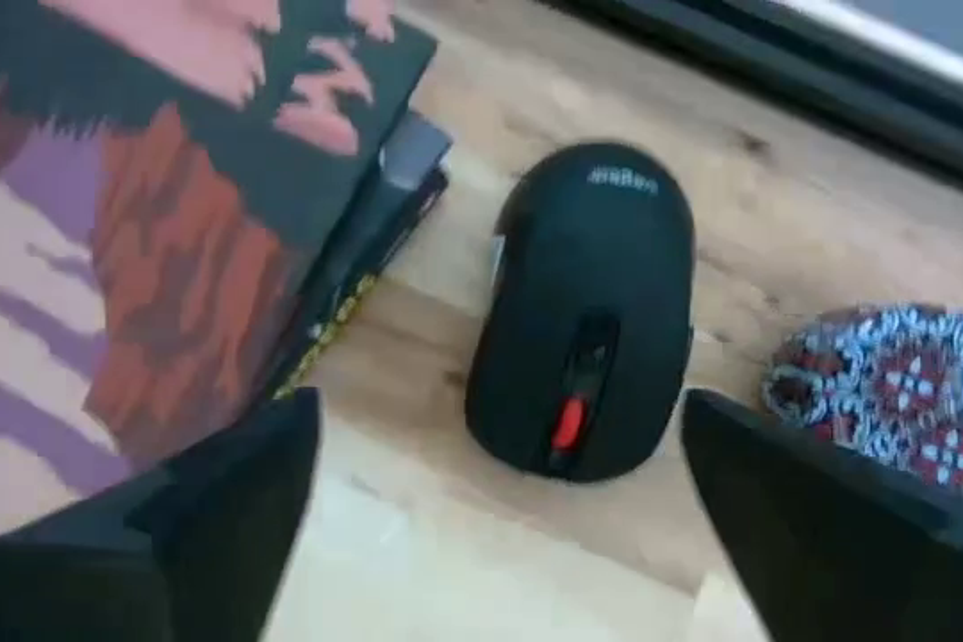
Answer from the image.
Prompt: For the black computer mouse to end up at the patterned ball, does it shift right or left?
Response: right

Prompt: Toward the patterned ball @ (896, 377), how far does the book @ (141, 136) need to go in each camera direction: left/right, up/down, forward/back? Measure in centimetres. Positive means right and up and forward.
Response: 20.4, -6.6, -0.8

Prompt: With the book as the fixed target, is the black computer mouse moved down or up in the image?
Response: up

